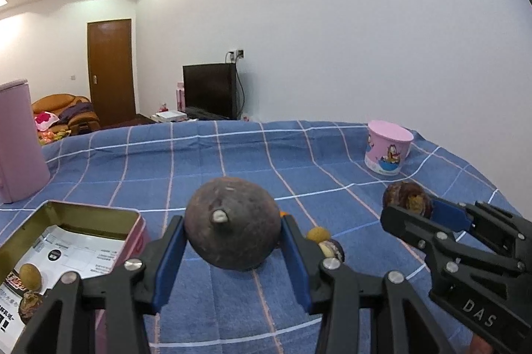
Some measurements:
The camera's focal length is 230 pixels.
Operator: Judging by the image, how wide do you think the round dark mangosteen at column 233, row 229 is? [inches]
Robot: 1.9 inches
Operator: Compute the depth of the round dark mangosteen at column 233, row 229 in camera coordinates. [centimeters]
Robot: 9.3 centimeters
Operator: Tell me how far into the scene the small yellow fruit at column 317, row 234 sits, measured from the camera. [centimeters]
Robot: 21.1 centimeters
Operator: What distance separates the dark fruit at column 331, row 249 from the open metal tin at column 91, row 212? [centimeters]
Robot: 24.7 centimeters
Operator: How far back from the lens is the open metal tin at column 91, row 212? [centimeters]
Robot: 21.1 centimeters
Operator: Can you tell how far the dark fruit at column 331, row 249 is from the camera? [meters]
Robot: 0.177 meters
